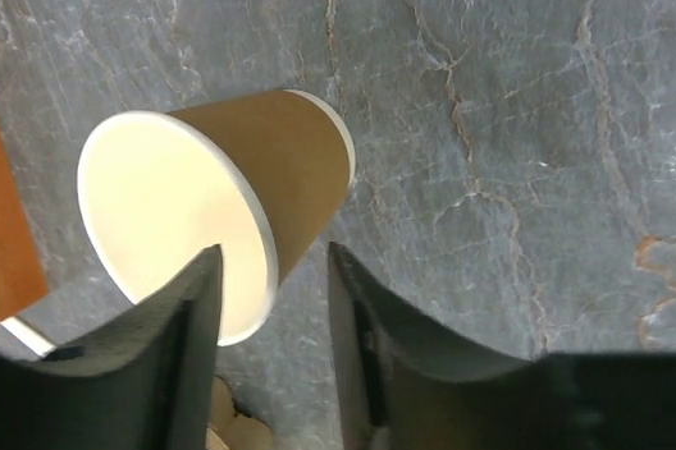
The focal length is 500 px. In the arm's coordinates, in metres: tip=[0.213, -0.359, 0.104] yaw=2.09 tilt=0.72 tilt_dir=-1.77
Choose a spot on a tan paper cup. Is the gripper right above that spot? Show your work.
Tan paper cup: pixel (249, 174)
Going straight down, the gripper lands at: (275, 256)
Gap right in the image ≈ -0.011 m
Gap up in the image ≈ 0.023 m
Image right, in the arm's axes = (cos(yaw), sin(yaw)) = (cos(2.09), sin(2.09)) = (-0.496, 0.868)
Image up, in the arm's axes = (-sin(yaw), cos(yaw)) = (-0.868, -0.496)
Move = gap right × image right + gap up × image up = -0.011 × (-0.496, 0.868) + 0.023 × (-0.868, -0.496) = (-0.015, -0.021) m
Goal = tip + move = (0.213, -0.359) + (-0.015, -0.021) = (0.198, -0.380) m
Length of the move = √((-0.015)² + (-0.021)²) = 0.026 m
Lined up (within 0.02 m)? 0.026 ≥ 0.02, so no
